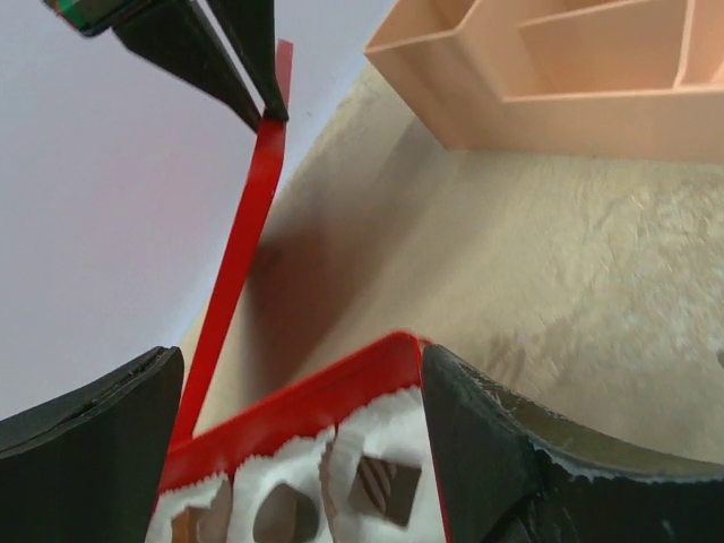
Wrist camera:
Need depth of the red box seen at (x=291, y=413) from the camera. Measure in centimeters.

approx. 23.0 cm

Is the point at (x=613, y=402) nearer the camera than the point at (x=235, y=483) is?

yes

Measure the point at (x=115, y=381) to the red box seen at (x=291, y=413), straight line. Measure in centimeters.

approx. 13.5 cm

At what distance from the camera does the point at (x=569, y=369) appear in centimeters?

approx. 20.3 cm

